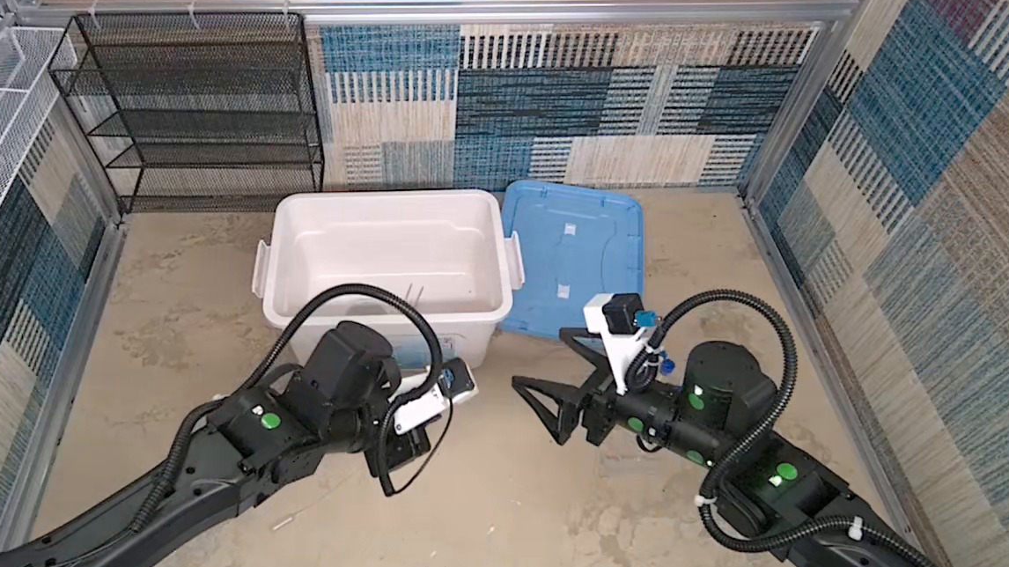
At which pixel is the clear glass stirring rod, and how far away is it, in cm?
(289, 519), 86.1 cm
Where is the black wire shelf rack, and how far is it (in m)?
(174, 107), 1.117 m
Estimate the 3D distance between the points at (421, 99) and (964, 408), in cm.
85.7
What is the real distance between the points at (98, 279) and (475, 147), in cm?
71.1
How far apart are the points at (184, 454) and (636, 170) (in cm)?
101.2
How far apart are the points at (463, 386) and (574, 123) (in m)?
0.699
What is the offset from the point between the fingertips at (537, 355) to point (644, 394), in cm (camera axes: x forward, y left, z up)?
-8.9, -8.5, -2.5
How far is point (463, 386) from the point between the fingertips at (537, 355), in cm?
12.6
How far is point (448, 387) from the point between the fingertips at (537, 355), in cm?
13.6
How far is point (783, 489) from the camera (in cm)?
54.7
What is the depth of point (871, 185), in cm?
97.3
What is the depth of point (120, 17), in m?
0.941
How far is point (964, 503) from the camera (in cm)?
81.4
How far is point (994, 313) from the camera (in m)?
0.767
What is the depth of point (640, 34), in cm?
104.9
